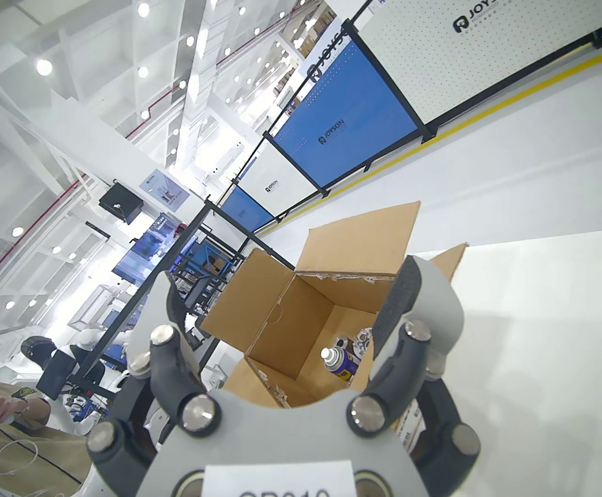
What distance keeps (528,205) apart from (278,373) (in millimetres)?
1307

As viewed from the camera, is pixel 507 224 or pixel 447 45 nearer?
pixel 507 224

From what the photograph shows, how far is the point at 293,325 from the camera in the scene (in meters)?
0.54

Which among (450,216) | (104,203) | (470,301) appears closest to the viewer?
(470,301)

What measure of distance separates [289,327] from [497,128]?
1.91 meters

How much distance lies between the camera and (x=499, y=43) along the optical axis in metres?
1.29

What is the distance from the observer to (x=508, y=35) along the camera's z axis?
4.036ft

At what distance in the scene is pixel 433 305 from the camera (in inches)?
3.02

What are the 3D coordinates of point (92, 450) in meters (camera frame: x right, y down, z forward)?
(-0.053, 0.054, 0.056)

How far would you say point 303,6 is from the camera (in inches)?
199.95

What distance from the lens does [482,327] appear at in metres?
0.33

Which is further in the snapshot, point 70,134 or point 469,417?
point 70,134

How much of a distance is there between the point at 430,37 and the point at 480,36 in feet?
1.07

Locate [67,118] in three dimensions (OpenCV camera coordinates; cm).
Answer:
(-318.1, -186.8, 298.8)

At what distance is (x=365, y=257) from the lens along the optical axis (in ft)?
1.22

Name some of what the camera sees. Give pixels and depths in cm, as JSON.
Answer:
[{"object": "blue spray can", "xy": [337, 361], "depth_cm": 36.6}]

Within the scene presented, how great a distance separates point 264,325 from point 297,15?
7524mm

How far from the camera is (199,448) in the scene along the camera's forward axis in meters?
0.05
